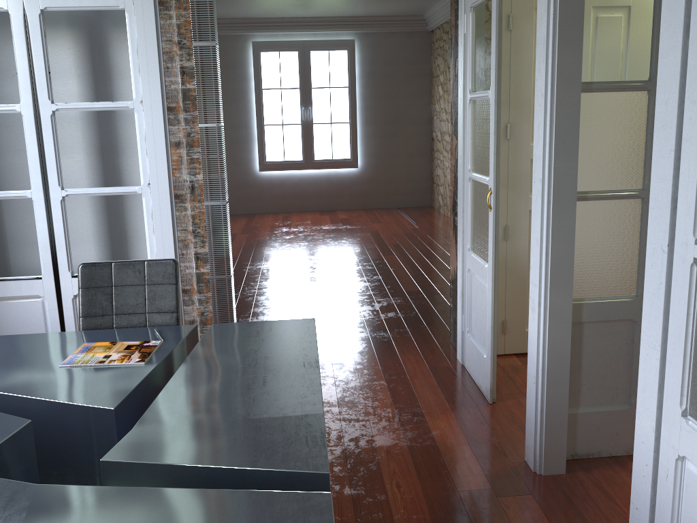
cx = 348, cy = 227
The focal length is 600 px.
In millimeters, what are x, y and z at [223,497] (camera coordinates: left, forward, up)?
(287, 1383, -619)

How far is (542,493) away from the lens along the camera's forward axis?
2.42 m

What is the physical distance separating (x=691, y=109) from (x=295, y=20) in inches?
330

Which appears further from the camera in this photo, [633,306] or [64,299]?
[64,299]

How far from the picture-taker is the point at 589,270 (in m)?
2.51

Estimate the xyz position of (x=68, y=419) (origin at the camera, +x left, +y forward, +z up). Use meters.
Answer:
(0.88, 1.89, -0.60)

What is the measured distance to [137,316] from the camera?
8.60ft

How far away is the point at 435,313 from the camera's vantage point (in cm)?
463

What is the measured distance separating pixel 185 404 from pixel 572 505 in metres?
1.55

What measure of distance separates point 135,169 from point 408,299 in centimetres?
250

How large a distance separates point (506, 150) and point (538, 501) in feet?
6.37

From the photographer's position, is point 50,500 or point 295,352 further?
point 295,352

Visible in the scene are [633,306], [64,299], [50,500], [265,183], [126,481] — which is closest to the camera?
[50,500]

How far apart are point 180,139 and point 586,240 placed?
2.00 metres

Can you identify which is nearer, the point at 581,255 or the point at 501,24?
the point at 581,255

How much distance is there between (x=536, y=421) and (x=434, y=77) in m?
7.63

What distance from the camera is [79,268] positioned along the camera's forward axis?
102 inches

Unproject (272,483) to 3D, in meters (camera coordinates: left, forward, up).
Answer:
(0.19, 1.49, -0.63)

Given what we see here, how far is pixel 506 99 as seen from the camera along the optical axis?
3.50 meters

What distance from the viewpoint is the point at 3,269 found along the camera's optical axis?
137 inches

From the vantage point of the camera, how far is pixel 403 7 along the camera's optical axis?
28.1ft

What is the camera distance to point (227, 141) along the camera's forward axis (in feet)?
31.2

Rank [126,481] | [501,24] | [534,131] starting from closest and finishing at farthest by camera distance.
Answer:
[126,481], [534,131], [501,24]
